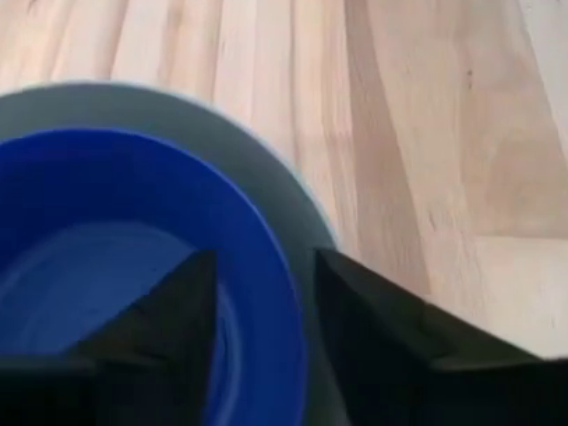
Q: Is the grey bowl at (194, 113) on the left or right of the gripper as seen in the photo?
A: Left.
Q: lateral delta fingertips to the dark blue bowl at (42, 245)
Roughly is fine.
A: Left by 8cm.
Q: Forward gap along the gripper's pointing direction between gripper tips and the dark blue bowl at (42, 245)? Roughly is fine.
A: 6cm.
